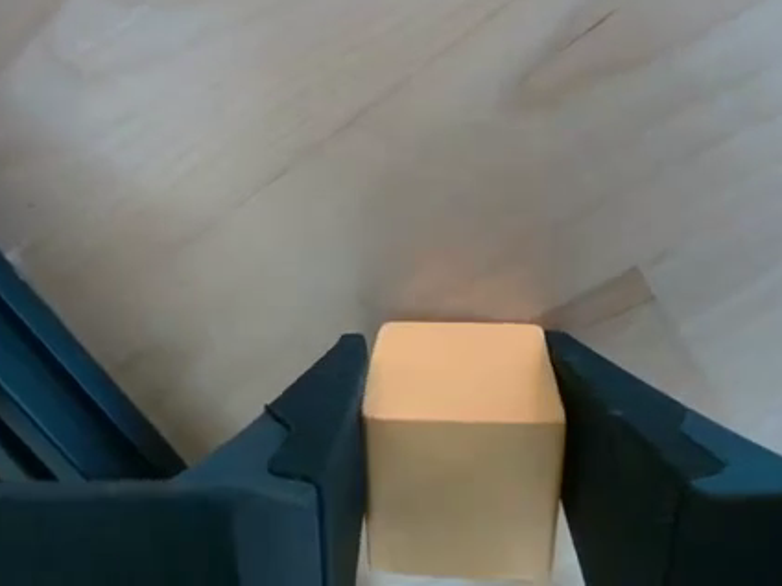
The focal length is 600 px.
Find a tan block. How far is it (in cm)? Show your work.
Position in the image: (465, 419)
Opposite edges: (367, 450), (563, 450)
Span in pixels = 563 - 367 = 196 px
Real span: about 2.8 cm
Distance = focal length * real span / span in pixels = 600 * 2.8 / 196 = 8.6 cm
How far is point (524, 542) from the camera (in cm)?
9.0
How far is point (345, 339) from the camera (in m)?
0.10
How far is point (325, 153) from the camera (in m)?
0.11
